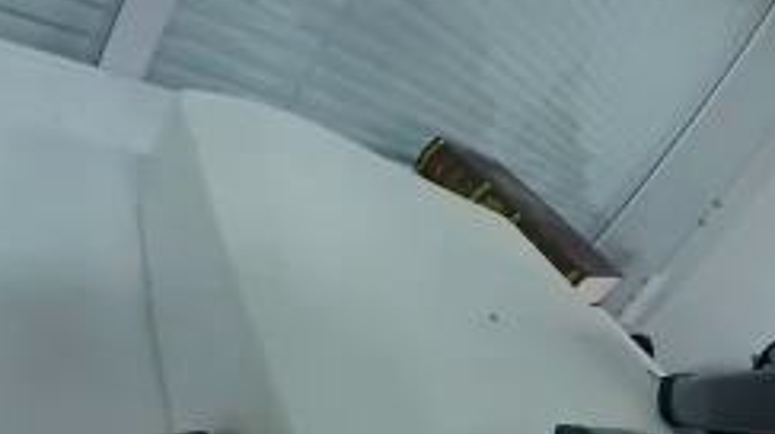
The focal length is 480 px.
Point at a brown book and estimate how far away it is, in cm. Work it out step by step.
Pixel: (444, 161)
Edge pixels: (427, 144), (615, 282)
Size in the image = √((615 − 427)² + (282 − 144)²) = 233 px
True size ≈ 25.5 cm
Depth = focal length × true size ÷ size in the image = 480 × 25.5 ÷ 233 = 52.5 cm
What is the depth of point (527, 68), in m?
0.591
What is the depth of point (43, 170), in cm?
19.2
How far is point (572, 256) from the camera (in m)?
0.443
